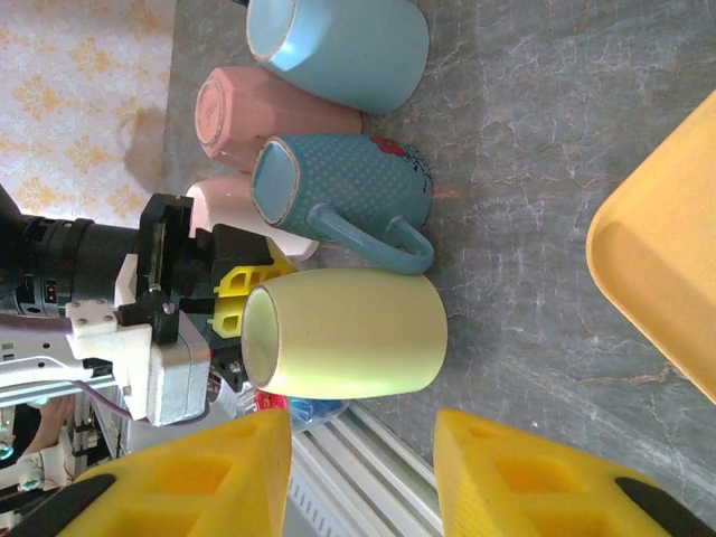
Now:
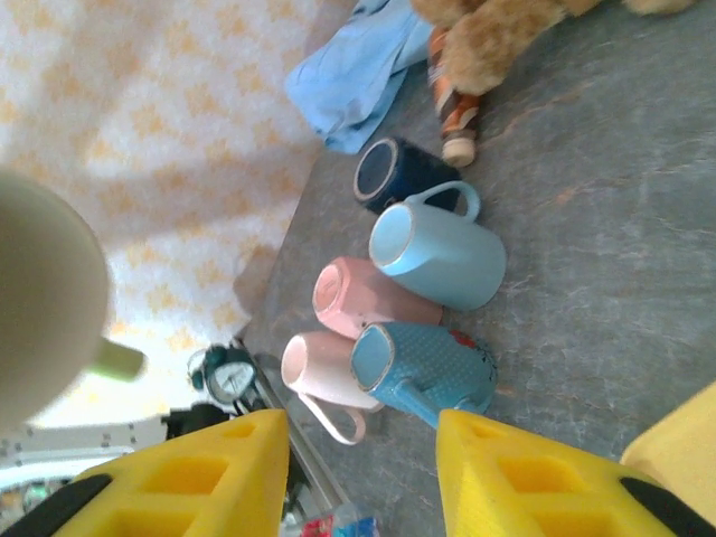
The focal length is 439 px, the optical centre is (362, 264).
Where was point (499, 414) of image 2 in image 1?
[444, 221]
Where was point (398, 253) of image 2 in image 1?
[285, 32]
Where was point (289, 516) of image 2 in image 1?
[245, 384]
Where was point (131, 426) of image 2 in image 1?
[33, 338]
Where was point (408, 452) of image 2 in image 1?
hidden
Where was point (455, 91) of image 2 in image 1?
out of view
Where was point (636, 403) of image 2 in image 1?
[602, 161]
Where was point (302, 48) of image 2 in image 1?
out of view
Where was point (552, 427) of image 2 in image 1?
[505, 218]
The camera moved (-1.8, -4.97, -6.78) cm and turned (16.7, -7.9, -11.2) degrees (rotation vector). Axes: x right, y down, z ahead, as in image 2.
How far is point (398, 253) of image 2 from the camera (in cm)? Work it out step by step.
In image 1: (285, 32)
Lens distortion: small
Without the rotation = (285, 32) rotated by (-16.7, 7.9, 11.2) degrees = (381, 175)
Disparity in y = 175 − 253 = -78 px
Pixels from centre = 175 − 264 = -89 px
Depth = (focal length × move down − pixels from centre × move ahead) / disparity = (439 × (-4.97) − (-89) × (-6.78)) / (-78) = (-2181.83 − 603.42) / (-78) = -2785.25 / (-78) = 35.7 cm
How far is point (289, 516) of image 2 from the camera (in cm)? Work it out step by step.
In image 1: (245, 384)
Lens distortion: small
Without the rotation = (245, 384) rotated by (-16.7, 7.9, 11.2) degrees = (262, 507)
Disparity in x = 262 − 289 = -27 px
Pixels from centre = 262 − 362 = -100 px
Depth = (focal length × move right − pixels from centre × move ahead) / disparity = (439 × (-1.8) − (-100) × (-6.78)) / (-27) = (-790.2 − 678) / (-27) = -1468.2 / (-27) = 54.4 cm
